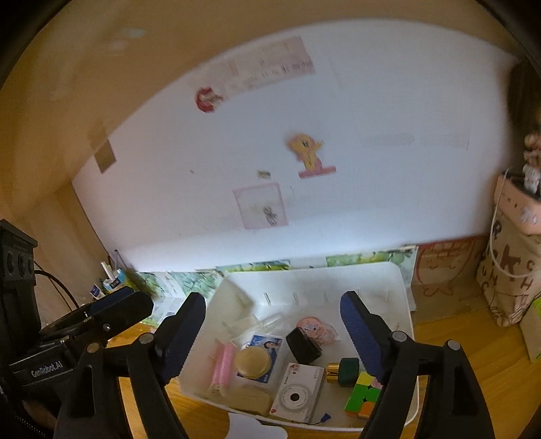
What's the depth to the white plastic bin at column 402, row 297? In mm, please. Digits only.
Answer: 232
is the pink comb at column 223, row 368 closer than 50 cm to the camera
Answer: Yes
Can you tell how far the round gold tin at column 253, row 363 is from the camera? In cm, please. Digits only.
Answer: 26.9
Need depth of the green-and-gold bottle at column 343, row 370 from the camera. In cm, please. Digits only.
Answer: 21.8
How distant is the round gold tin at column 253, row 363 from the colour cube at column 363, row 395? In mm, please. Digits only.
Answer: 165
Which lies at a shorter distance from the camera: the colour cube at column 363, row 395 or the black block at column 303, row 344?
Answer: colour cube
